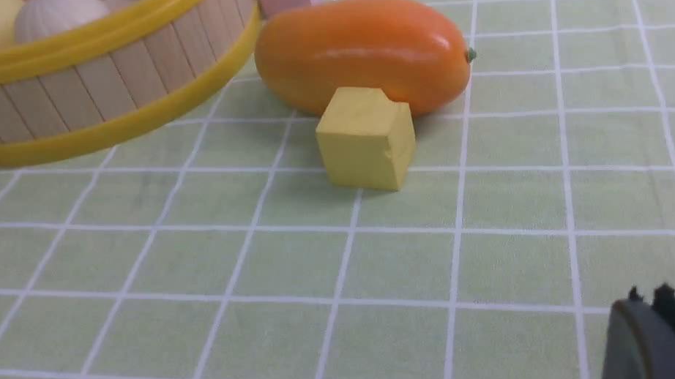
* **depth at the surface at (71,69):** 0.346 metres
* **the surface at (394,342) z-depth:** 0.256 metres
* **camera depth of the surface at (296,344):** 0.264 metres
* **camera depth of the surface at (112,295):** 0.302 metres
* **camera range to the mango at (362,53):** 0.317 metres
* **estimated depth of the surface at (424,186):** 0.311 metres
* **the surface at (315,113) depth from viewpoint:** 0.352 metres
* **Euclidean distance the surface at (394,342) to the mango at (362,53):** 0.139 metres
